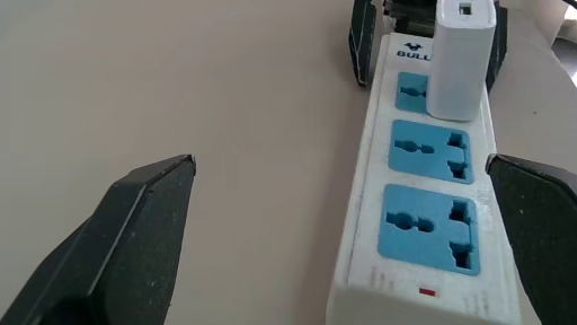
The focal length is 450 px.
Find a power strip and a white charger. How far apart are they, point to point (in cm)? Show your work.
Power strip: at (424, 209), depth ≈ 16.0 cm
White charger: at (460, 54), depth ≈ 18.0 cm
Difference in the image plane ≈ 6.3 cm
Depth difference = 18.0 - 16.0 = 2.0 cm
Straight-line distance = √(difference in the image plane² + depth difference²) = √(6.3² + 2.0²) = 6.6 cm
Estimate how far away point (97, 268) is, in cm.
6.0
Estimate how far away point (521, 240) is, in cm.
8.9
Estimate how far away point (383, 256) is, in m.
0.145
